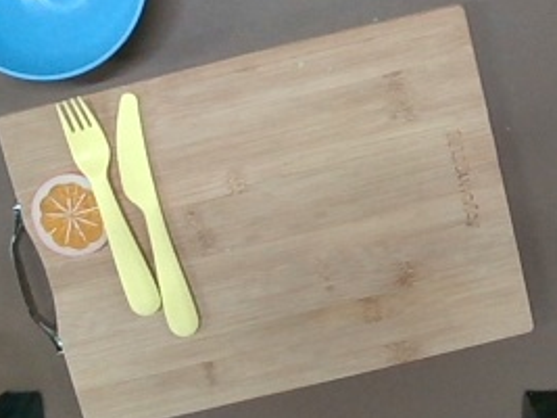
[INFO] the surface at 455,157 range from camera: 54.9 centimeters.
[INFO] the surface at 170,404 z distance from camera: 60.4 centimeters.
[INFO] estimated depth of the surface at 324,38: 53.6 centimeters.
